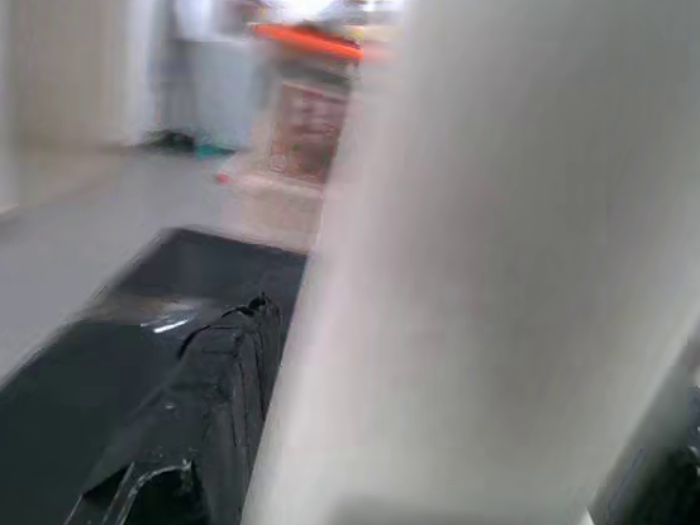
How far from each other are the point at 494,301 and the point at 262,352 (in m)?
0.035

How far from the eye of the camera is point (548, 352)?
2.22 inches

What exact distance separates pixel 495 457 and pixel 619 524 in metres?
0.025

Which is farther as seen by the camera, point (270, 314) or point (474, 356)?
point (270, 314)

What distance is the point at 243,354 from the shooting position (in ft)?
0.231

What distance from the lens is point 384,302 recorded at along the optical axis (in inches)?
2.35

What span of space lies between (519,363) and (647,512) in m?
0.030

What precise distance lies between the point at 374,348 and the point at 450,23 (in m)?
0.041

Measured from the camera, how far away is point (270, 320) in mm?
79

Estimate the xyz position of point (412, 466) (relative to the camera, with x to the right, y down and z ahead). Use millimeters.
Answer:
(8, 25, 61)

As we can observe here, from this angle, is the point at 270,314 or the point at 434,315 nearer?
the point at 434,315

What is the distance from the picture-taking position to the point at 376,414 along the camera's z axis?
62 mm

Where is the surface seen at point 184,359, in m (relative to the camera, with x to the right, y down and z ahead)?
(-0.023, 0.013, 0.071)

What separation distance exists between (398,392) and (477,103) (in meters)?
0.036

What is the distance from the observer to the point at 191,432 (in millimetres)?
65

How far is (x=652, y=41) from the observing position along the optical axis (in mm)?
57

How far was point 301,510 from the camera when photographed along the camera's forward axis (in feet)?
0.227

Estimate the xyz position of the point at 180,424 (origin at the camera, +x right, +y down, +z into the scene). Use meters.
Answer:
(-0.022, 0.021, 0.066)

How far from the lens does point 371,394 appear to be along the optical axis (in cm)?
6.2

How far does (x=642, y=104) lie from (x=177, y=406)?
2.69 inches
